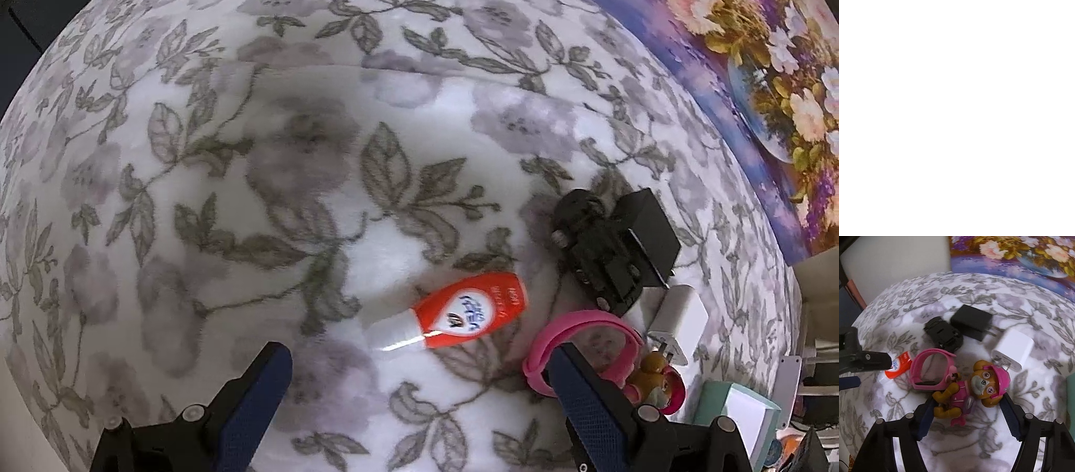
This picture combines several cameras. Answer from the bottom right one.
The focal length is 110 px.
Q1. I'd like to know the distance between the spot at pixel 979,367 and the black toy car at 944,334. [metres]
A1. 0.066 metres.

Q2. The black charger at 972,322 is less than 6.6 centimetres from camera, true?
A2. No.

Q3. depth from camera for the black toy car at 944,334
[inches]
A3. 5.6 inches.

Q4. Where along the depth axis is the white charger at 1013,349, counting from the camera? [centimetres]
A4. 11.4 centimetres.

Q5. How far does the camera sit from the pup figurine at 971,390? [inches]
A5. 3.7 inches.

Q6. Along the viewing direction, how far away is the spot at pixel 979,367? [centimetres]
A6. 10.3 centimetres.

